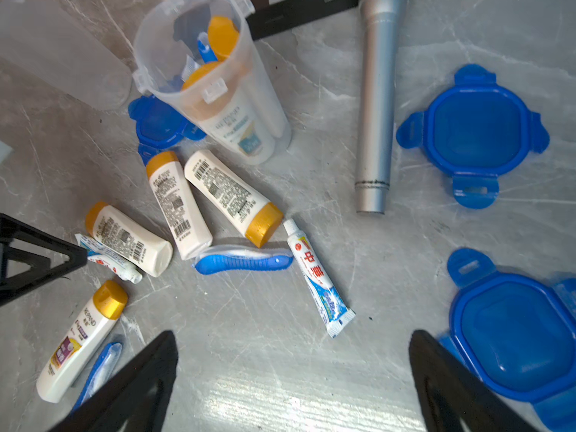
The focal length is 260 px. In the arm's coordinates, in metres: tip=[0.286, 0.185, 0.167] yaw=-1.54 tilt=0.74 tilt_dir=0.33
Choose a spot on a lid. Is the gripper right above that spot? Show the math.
Lid: at (519, 332)
Spot straight below the gripper: (334, 299)
Error right in the picture ≈ 0.142 m
Error up in the picture ≈ -0.018 m
Picture right, in the arm's axes = (cos(yaw), sin(yaw)) = (cos(-1.54), sin(-1.54)) = (0.031, -1.000)
Picture up, in the arm's axes = (-sin(yaw), cos(yaw)) = (1.000, 0.031)
Move = error right * picture right + error up * picture up = 0.142 * (0.031, -1.000) + (-0.018) * (1.000, 0.031) = (-0.014, -0.143) m
Goal = tip + move = (0.286, 0.185) + (-0.014, -0.143) = (0.272, 0.042) m
Length of the move = sqrt((-0.014)^2 + (-0.143)^2) = 0.144 m
Lined up (within 0.02 m)? 0.144 >= 0.02, so no
